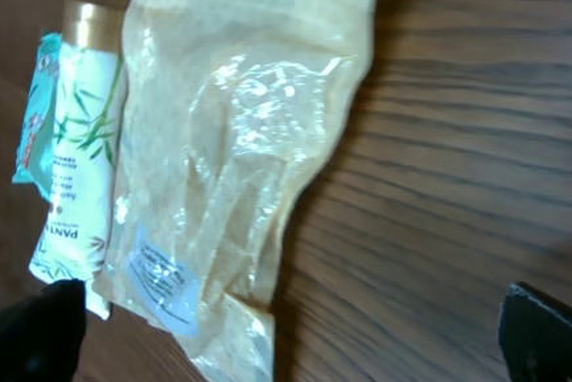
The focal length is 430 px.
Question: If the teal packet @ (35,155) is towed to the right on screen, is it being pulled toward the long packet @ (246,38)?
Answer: Yes.

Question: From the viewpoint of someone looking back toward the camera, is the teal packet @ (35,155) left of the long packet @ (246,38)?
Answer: No.

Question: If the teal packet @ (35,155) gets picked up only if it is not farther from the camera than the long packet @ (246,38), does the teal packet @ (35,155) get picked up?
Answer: No.

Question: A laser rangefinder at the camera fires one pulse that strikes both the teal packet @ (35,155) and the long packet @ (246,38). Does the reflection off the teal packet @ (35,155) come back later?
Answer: Yes.

